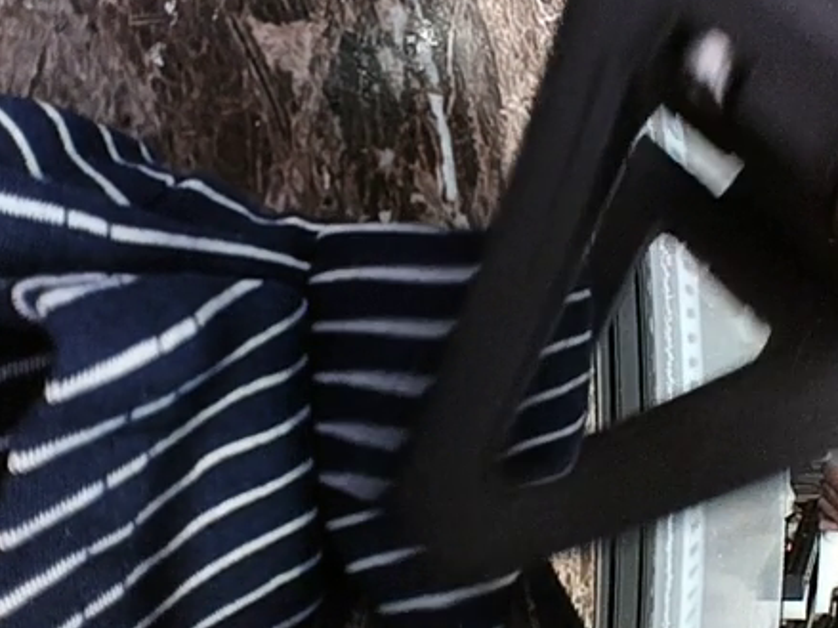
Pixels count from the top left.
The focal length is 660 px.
the navy striped underwear distance from fingertips (m) = 0.059
